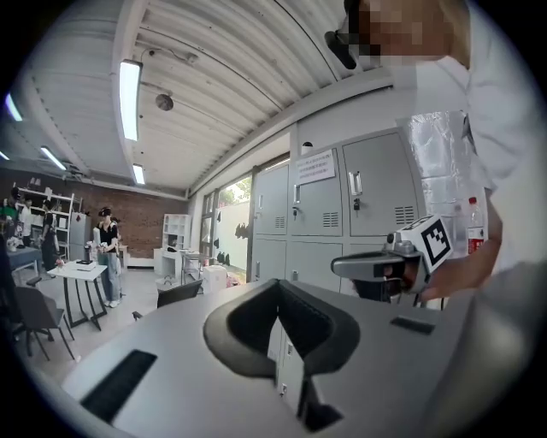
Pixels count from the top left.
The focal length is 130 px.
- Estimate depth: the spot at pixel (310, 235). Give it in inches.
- 23.3 inches
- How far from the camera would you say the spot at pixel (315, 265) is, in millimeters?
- 550 millimeters
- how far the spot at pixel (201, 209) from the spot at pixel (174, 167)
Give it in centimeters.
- 150.3 centimeters
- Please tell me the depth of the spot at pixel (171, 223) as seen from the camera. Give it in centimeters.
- 346.6 centimeters
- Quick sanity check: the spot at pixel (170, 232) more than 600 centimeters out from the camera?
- no
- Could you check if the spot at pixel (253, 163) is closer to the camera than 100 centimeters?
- no
